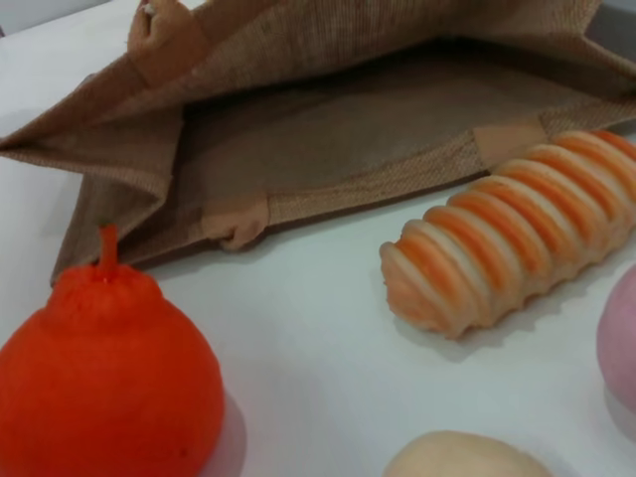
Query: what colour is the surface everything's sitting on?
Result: the surface is white.
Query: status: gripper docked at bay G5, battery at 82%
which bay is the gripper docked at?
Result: the gripper is docked at bay G5.
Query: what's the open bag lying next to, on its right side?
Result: the long ridged bread-like item
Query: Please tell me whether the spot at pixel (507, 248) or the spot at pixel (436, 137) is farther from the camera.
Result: The spot at pixel (436, 137)
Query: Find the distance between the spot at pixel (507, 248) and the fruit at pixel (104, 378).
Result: 6.2 inches
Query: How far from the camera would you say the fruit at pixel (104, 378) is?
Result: 7.4 inches
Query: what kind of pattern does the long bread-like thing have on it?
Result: ridged diagonal stripes
